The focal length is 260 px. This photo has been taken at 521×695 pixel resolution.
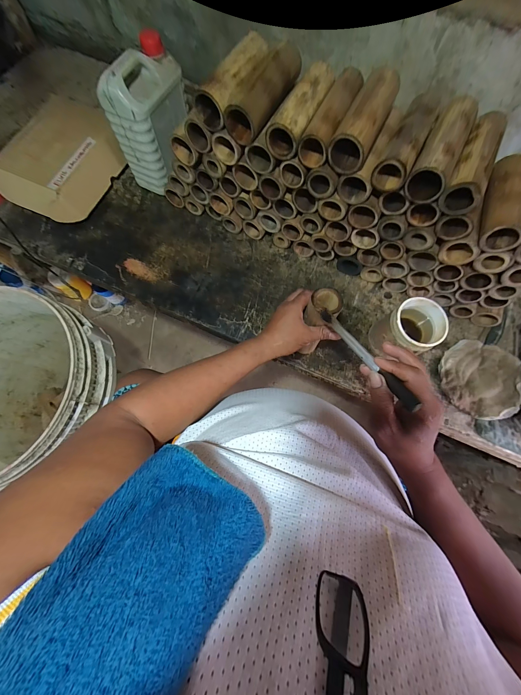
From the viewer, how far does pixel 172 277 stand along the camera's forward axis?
630mm

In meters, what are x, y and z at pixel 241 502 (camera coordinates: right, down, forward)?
(-0.014, 0.117, 0.199)

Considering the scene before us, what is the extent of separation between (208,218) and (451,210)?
0.520m

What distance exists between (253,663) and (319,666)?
4.1 cm

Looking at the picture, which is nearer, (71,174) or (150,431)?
(150,431)

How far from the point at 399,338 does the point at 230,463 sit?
386 millimetres

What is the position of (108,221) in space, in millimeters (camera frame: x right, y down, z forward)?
(-388, -320, 672)

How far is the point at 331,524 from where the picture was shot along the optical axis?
241 mm

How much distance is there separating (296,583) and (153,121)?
778 millimetres

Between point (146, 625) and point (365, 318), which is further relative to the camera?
point (365, 318)

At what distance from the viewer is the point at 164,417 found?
35.0 centimetres

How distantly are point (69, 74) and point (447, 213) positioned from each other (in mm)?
1156

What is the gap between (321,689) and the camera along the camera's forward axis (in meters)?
0.145

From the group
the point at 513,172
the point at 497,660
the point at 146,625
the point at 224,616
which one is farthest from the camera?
the point at 513,172

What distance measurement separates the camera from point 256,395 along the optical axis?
0.442 meters

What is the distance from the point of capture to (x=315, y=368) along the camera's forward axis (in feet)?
1.859

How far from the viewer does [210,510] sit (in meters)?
0.187

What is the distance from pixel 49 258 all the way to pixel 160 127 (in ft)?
1.330

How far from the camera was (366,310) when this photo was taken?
2.022 ft

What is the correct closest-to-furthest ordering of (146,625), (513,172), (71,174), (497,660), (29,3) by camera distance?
(146,625), (497,660), (513,172), (71,174), (29,3)

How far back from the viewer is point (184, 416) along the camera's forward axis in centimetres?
37.2

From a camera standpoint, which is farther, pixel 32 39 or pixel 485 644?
pixel 32 39

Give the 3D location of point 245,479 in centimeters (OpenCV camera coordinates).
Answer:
(-1.5, 13.0, 26.0)
